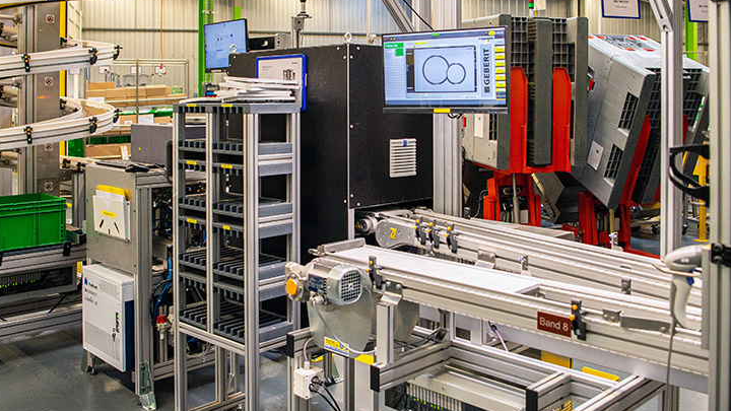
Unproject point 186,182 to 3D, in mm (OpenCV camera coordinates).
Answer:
(-970, -127, 3897)

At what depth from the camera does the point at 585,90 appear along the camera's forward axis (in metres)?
4.72

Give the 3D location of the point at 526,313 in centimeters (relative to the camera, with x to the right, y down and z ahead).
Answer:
(47, 31, 212)

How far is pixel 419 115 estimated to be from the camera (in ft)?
12.6

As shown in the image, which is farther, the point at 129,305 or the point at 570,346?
the point at 129,305

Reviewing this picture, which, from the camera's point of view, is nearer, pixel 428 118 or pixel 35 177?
pixel 428 118

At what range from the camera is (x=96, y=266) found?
4.05m

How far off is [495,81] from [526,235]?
67 cm

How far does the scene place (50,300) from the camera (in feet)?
17.2

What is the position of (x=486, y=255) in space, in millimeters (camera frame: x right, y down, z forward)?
(492, 201, 2950)

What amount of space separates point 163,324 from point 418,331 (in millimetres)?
1619

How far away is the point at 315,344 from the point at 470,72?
1.36 metres

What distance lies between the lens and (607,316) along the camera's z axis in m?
2.01

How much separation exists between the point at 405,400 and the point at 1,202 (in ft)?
11.4

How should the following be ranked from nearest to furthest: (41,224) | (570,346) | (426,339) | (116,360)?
(570,346) < (426,339) < (116,360) < (41,224)

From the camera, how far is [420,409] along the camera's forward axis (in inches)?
99.0

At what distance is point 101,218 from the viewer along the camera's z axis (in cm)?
399

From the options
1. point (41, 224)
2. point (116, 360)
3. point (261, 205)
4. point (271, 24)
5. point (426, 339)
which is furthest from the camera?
point (271, 24)

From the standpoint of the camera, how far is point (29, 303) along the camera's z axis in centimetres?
520

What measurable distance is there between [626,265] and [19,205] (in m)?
3.58

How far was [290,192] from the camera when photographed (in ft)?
11.0

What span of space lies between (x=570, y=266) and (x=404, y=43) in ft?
4.36

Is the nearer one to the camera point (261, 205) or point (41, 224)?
point (261, 205)
